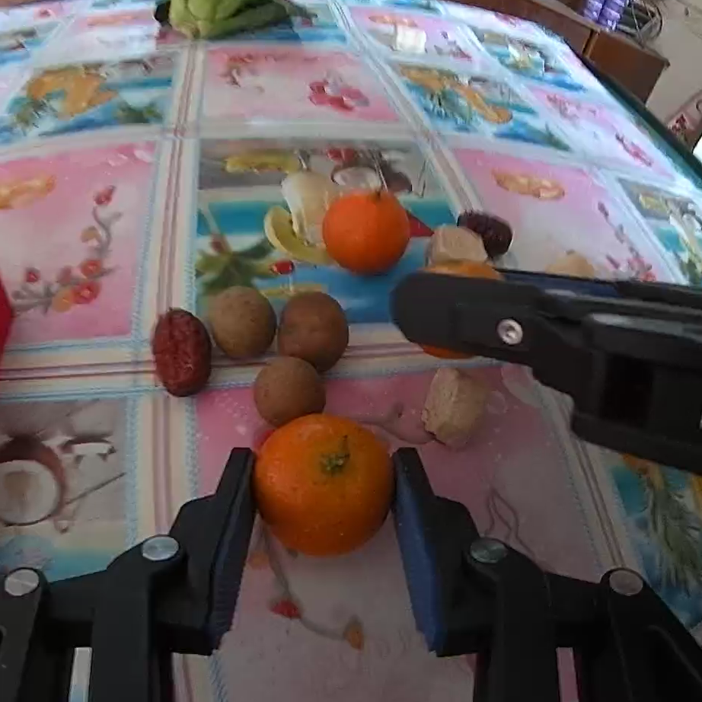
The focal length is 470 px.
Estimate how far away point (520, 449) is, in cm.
14.9
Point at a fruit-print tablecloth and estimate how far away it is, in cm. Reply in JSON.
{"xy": [83, 225], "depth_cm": 18.2}
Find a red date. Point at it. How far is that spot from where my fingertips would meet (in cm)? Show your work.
Where the fingertips would meet: at (319, 467), depth ≈ 13.1 cm
Red date: at (180, 352), depth ≈ 13.7 cm
Forward = object depth - fingertip depth = 13.7 - 13.1 = 0.6 cm
Right of the fingertips ≈ -4.2 cm
Down from the fingertips ≈ -3.3 cm
Total distance = √(forward² + right² + down²) = √(0.6² + (-4.2)² + (-3.3)²) = 5.4 cm
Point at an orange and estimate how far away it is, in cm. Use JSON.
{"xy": [323, 484], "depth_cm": 10.2}
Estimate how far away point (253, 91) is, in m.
0.268
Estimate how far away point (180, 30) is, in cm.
31.3
